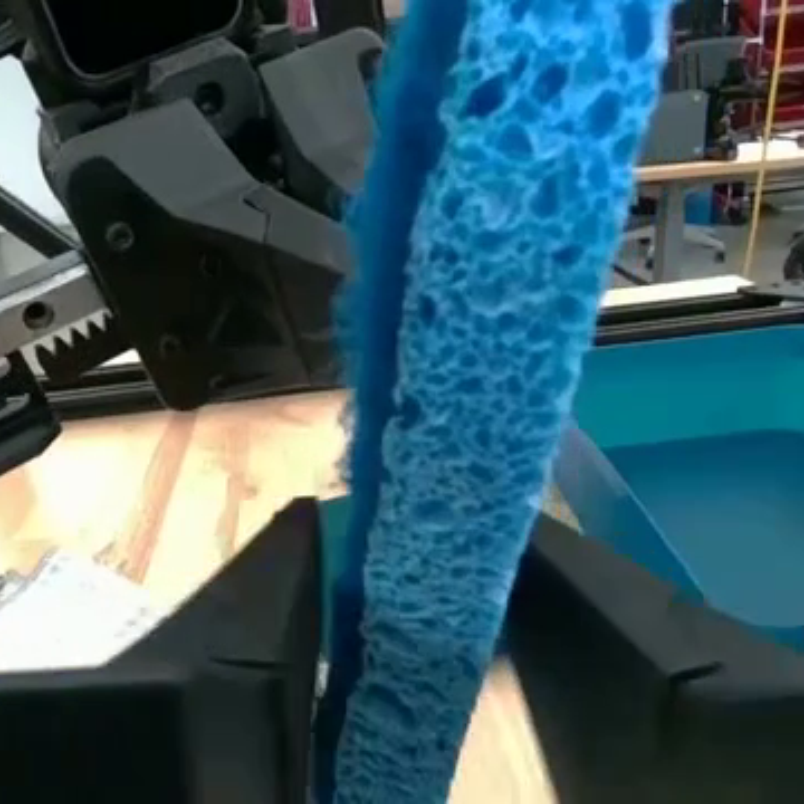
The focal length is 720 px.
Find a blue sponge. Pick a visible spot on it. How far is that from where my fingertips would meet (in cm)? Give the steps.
Where the fingertips would meet: at (420, 527), depth ≈ 10.9 cm
Blue sponge: at (517, 88), depth ≈ 5.4 cm
Forward = object depth - fingertip depth = 5.4 - 10.9 = -5.5 cm
Right of the fingertips ≈ 0.2 cm
Down from the fingertips ≈ -4.2 cm
Total distance = sqrt(forward^2 + right^2 + down^2) = sqrt((-5.5)^2 + 0.2^2 + (-4.2)^2) = 6.9 cm
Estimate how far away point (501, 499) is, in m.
0.070
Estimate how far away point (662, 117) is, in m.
2.058
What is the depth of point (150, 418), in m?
0.594
